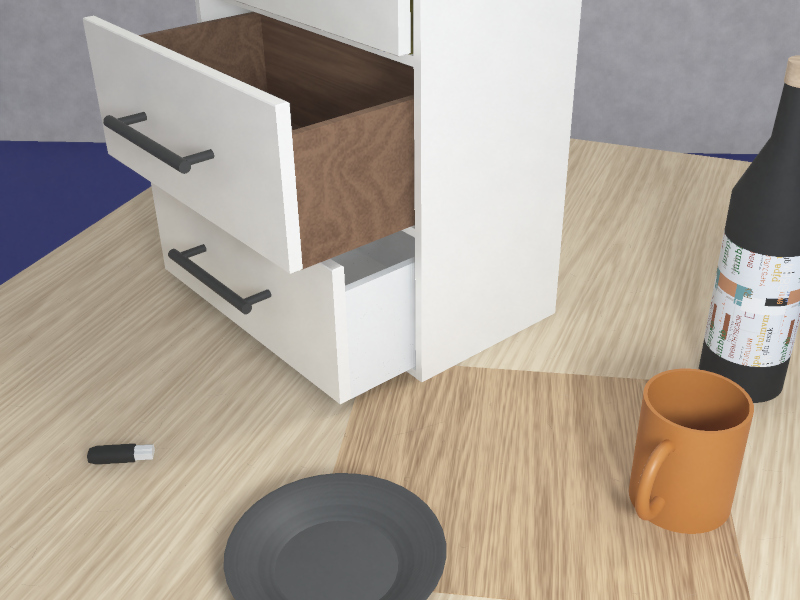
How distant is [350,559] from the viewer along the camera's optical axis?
679 millimetres

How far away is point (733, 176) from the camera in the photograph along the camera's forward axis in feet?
4.14

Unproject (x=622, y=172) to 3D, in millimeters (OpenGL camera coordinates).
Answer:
(306, 175, -1278)

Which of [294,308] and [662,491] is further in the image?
[294,308]

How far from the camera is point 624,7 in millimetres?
3030

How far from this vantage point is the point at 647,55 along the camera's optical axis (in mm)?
3105

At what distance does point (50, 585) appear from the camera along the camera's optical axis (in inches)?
26.35

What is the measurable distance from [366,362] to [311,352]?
51 millimetres

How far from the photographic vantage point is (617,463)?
30.31 inches

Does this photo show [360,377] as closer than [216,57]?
Yes

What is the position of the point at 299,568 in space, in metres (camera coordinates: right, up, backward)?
(-0.073, -0.195, -0.673)

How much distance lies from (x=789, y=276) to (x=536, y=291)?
247 mm

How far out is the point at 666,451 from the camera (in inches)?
25.83

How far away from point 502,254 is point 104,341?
1.344 ft

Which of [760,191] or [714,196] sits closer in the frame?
[760,191]

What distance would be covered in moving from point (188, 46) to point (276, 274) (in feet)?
0.91

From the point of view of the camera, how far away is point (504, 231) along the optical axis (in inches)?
33.89

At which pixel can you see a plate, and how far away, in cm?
(336, 543), 69.3 cm
